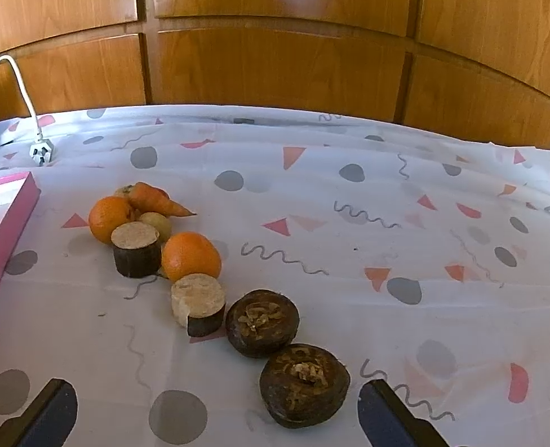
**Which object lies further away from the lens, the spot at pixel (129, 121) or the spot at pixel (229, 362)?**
the spot at pixel (129, 121)

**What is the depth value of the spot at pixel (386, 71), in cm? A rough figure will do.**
48 cm

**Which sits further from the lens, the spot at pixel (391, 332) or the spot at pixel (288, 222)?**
the spot at pixel (288, 222)

